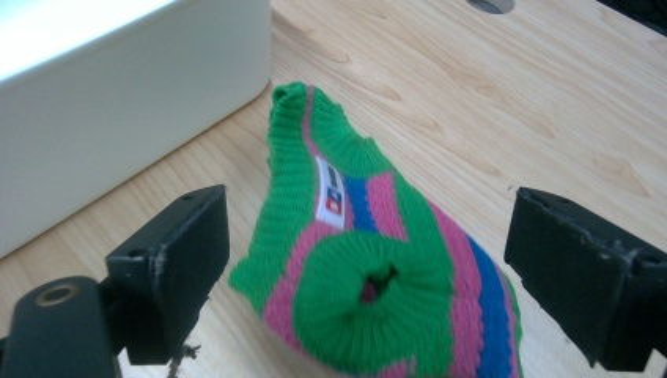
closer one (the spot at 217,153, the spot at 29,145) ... The spot at 29,145.
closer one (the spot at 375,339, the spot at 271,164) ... The spot at 375,339.
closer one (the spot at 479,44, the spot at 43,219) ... The spot at 43,219.
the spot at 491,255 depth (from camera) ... 19.5cm.
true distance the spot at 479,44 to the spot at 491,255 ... 18.4cm.
